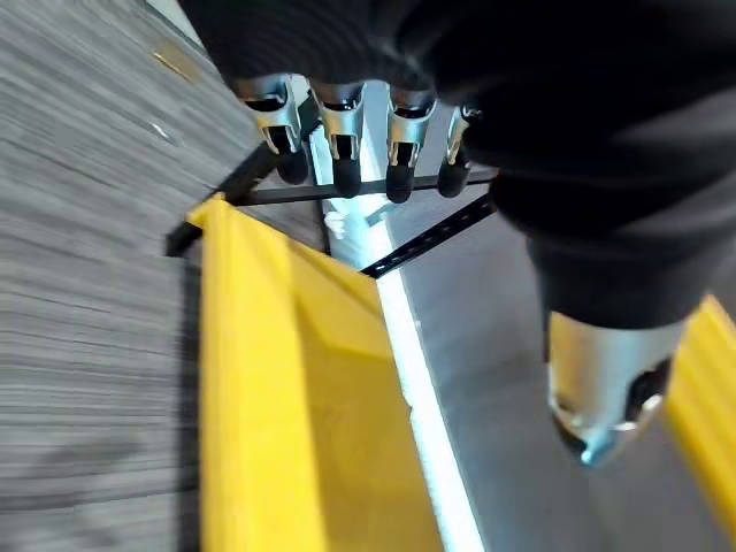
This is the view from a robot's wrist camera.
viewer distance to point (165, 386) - 56.3cm
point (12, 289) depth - 46.9cm
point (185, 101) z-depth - 91.4cm
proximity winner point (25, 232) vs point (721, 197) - Point (721, 197)
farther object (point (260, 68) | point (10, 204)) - Point (10, 204)
